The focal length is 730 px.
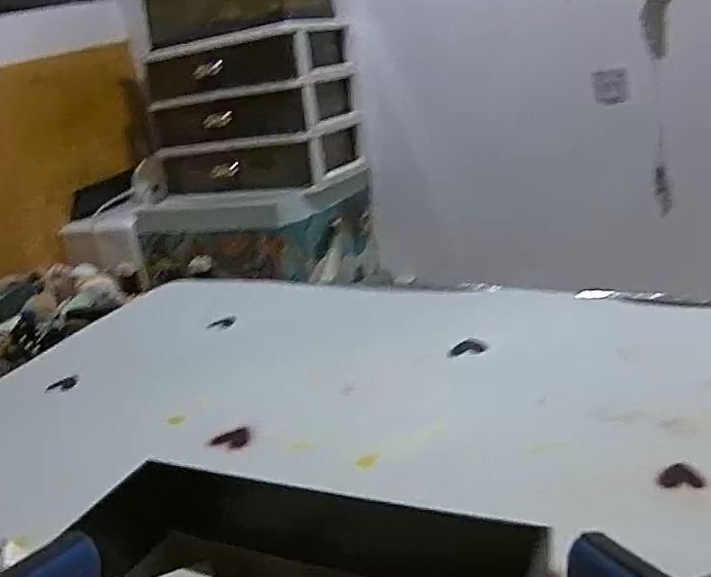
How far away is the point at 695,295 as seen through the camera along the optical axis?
115.0 cm

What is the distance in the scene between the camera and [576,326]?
0.57 metres

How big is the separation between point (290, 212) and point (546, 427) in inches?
31.09

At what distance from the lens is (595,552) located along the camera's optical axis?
0.368ft

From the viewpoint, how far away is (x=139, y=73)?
1.56 metres

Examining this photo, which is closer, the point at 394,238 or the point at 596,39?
the point at 596,39

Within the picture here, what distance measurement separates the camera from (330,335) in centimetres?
62.5

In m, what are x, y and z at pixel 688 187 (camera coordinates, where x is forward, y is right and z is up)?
(1.111, 0.550, 0.177)

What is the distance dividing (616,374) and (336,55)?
94.2 centimetres

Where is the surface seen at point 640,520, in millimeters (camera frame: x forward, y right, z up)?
(341, 148, -117)

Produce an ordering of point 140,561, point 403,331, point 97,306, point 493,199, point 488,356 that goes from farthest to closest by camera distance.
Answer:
point 493,199, point 97,306, point 403,331, point 488,356, point 140,561

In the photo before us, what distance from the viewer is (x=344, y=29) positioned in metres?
1.28

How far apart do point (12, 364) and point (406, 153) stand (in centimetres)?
78.6

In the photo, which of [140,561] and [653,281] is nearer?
[140,561]

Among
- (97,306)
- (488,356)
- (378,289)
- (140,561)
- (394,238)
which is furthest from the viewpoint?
(394,238)

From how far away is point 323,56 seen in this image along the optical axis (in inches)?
47.99

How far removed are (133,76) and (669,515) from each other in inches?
59.45

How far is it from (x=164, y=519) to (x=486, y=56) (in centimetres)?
106.2

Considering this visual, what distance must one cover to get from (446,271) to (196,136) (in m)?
0.53

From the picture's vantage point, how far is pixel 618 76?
1.11m

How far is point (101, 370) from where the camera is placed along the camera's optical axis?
0.62 meters

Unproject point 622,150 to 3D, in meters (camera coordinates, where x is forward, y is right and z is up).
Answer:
(1.151, 0.447, 0.238)
